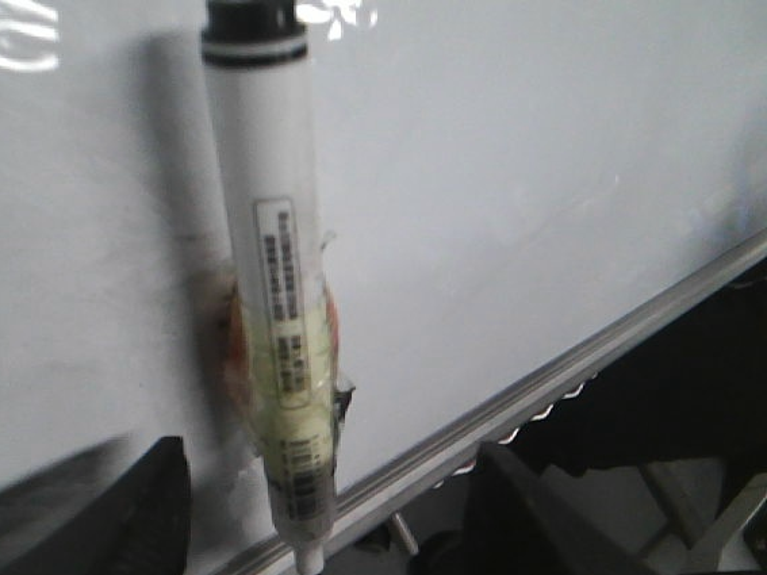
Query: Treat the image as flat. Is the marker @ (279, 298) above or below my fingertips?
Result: Above.
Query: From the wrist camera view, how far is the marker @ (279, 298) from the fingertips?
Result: Approximately 35mm.
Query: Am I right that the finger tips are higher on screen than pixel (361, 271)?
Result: No.
